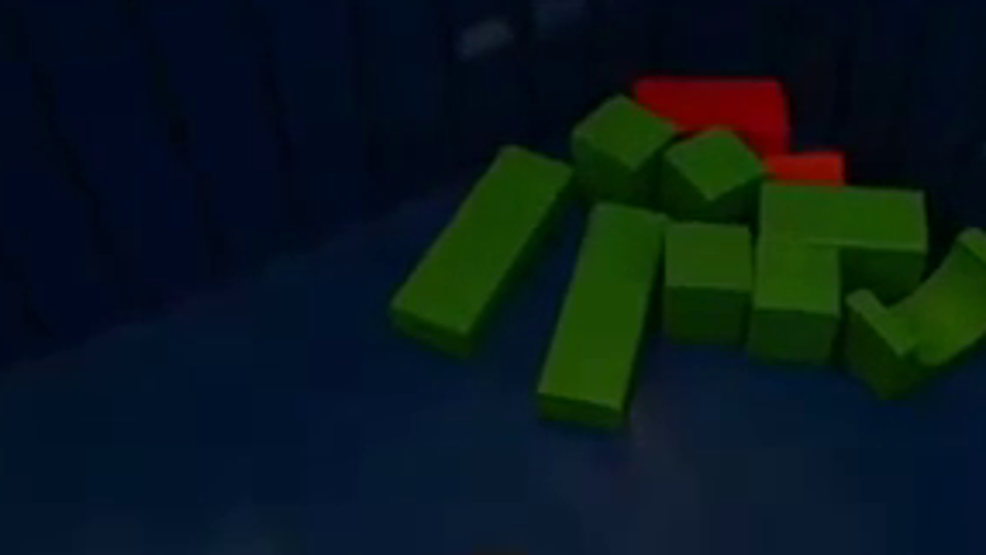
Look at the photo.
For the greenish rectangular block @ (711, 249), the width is 0.030 metres.
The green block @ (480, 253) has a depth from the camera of 0.398 metres.
